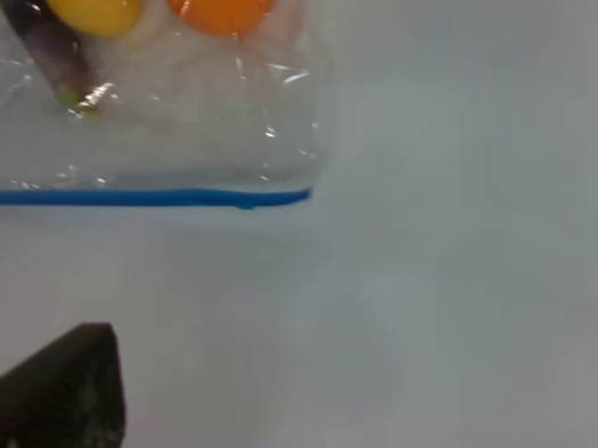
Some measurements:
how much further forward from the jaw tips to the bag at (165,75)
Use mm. 396
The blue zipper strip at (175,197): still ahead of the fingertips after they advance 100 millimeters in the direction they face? Yes
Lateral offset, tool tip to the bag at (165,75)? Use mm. left 134
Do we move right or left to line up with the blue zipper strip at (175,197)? left
